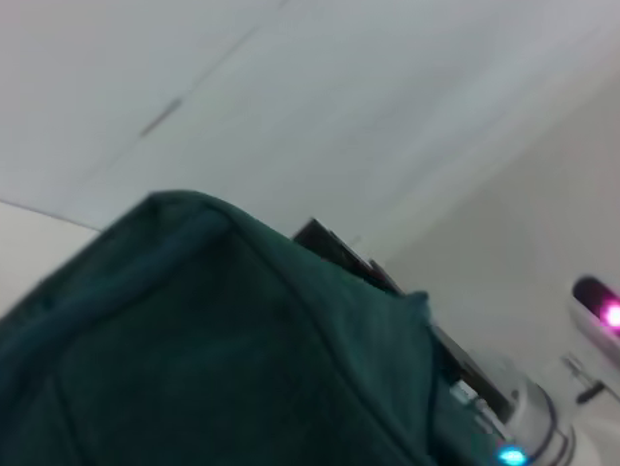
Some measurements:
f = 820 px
Find the depth of the spot at pixel (605, 163).
(1) 5.96 m
(2) 0.79 m
(3) 3.04 m
(4) 1.55 m
Answer:
4
What's farther from the viewpoint: the spot at pixel (469, 57) or the spot at pixel (220, 91)?
(1) the spot at pixel (469, 57)
(2) the spot at pixel (220, 91)
Answer:
1
The spot at pixel (303, 161) is how far from the camera?
(1) 0.90 m
(2) 0.61 m
(3) 1.95 m
(4) 1.33 m
Answer:
1
how far is it the spot at pixel (605, 163) to the spot at pixel (309, 32)
(1) 1.03 m
(2) 0.67 m
Answer:
1
Which is more close to camera, the spot at pixel (585, 218) or the spot at pixel (309, 32)?
(1) the spot at pixel (309, 32)
(2) the spot at pixel (585, 218)
Answer:
1
Depth estimate for the spot at pixel (550, 237), please.
(1) 2.28 m
(2) 1.55 m
(3) 3.34 m
(4) 1.06 m
Answer:
2
The spot at pixel (303, 161) and the spot at pixel (220, 91): distance?
(1) 0.24 m
(2) 0.57 m
(3) 0.37 m
(4) 0.88 m
Answer:
1
What's the spatial distance between the spot at pixel (585, 218) and the spot at pixel (550, 237)?
(1) 0.03 m
(2) 0.01 m
(3) 0.07 m
Answer:
3
